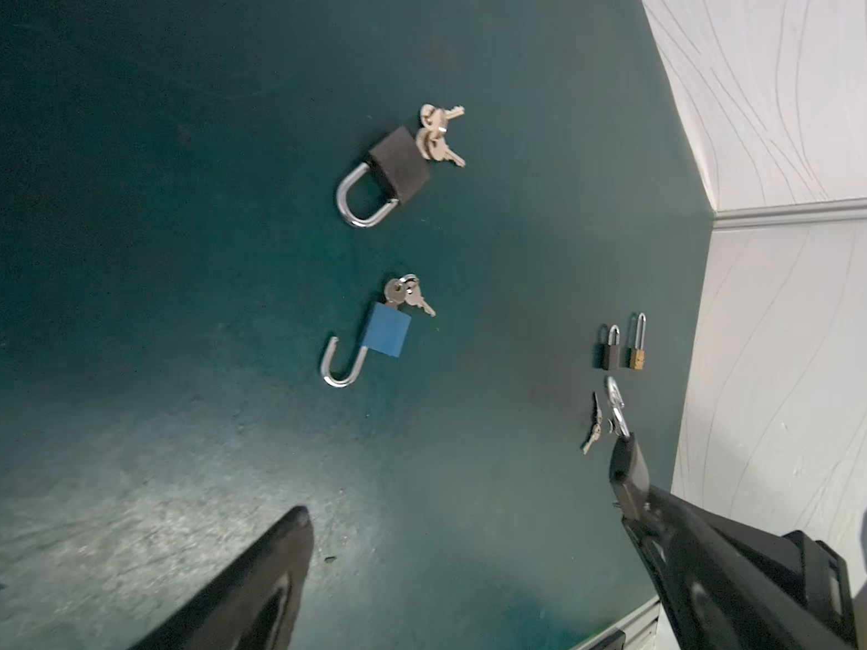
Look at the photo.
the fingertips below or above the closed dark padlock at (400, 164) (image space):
Below.
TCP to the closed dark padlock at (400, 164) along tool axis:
16 centimeters.
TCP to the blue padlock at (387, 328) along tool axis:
13 centimeters.
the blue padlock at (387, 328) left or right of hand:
Left.
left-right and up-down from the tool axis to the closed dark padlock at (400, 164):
Left by 4 centimeters / up by 7 centimeters.
